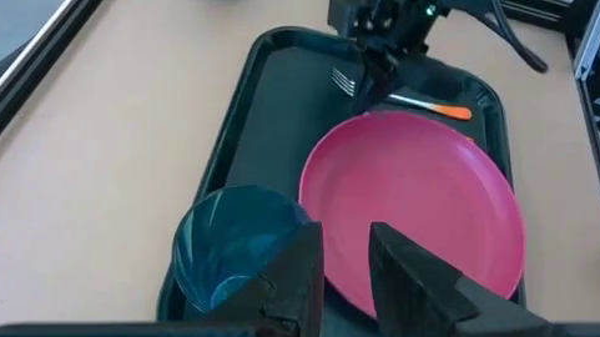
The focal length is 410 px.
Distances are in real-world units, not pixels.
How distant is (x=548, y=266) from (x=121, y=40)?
63.6cm

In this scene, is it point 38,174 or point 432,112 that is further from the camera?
point 432,112

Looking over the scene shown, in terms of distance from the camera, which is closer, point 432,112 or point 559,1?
point 432,112

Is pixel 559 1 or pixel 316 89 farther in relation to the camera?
pixel 559 1

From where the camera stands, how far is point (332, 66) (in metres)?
0.599

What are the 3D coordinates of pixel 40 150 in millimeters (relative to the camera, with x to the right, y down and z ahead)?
(-298, -21, 469)

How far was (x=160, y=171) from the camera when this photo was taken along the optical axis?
1.556ft

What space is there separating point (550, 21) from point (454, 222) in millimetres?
524

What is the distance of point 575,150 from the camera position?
1.925 ft

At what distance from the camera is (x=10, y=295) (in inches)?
15.20

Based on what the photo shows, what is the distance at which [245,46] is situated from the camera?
60.5cm

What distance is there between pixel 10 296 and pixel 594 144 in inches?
30.33

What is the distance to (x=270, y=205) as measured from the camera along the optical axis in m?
0.287

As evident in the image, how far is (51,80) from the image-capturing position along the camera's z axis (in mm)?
524

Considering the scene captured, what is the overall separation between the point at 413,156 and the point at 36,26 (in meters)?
1.904

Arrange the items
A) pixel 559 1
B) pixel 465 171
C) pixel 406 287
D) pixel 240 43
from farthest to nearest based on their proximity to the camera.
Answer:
1. pixel 559 1
2. pixel 240 43
3. pixel 465 171
4. pixel 406 287

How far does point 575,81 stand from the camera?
67.8 centimetres

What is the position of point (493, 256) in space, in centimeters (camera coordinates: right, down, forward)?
(21.6, 9.8, 44.4)

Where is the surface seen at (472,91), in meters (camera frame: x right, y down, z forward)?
(0.265, -0.118, 0.614)

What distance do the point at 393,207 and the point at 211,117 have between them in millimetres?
255

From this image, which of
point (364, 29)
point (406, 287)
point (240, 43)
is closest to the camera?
point (406, 287)

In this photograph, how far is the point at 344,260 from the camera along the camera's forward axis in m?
0.429

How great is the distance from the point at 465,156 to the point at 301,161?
211 mm
